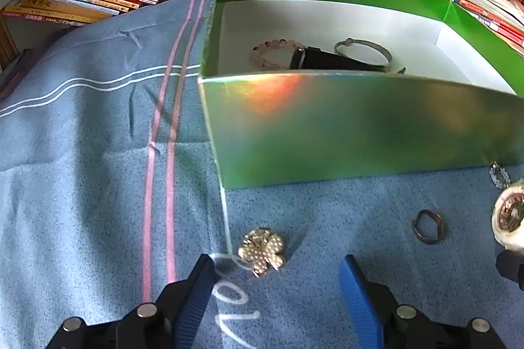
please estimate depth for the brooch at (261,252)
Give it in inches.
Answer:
5.0 inches
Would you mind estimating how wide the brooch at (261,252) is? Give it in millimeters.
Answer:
24 millimeters
